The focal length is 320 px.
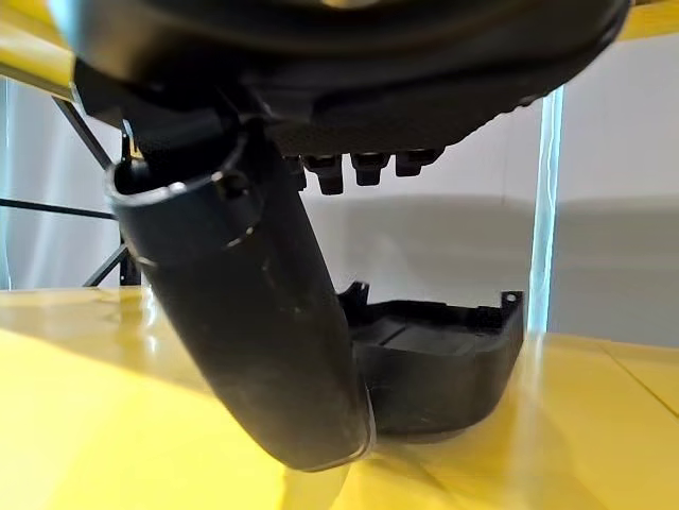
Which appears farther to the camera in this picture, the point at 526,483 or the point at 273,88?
the point at 526,483

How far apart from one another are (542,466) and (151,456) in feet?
0.582

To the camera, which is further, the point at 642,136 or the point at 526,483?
the point at 642,136

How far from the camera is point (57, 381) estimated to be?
231 mm

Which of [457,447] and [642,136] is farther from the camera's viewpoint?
[642,136]

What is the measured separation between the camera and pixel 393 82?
0.051 meters

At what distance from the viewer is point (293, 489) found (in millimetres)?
127

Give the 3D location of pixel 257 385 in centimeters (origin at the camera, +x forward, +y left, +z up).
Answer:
(7.2, 1.8, -2.7)

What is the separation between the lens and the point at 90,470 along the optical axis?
0.140m

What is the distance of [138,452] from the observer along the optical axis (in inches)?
6.02

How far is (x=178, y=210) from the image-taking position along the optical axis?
51mm

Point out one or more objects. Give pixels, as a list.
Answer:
- yellow shelf (126, 424)

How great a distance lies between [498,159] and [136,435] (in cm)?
65.0

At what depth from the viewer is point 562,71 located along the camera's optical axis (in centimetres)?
5.1

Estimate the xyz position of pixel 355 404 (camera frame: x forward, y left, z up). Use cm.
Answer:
(8.7, -0.5, -3.8)

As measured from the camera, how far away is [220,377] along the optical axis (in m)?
0.072

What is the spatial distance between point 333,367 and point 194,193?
4.9 centimetres

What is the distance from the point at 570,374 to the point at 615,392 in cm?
3.4
